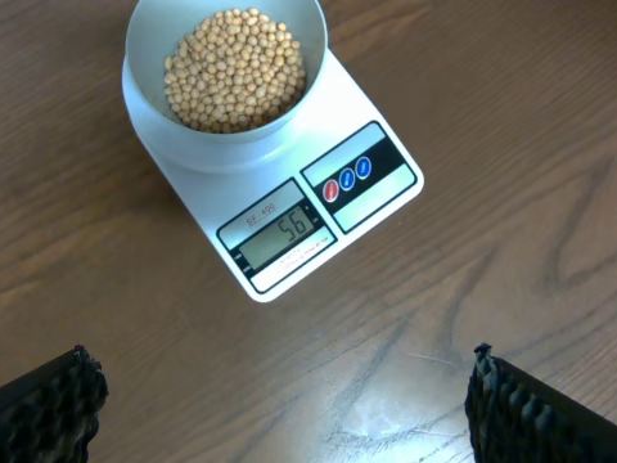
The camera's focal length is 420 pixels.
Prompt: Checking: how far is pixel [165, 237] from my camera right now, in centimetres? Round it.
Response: About 31 cm from the camera.

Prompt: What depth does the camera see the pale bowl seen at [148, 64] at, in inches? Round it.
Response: It's roughly 10 in from the lens.

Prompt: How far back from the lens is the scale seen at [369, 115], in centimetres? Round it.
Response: Close to 30 cm.

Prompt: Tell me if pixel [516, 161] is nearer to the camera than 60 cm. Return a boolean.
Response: true

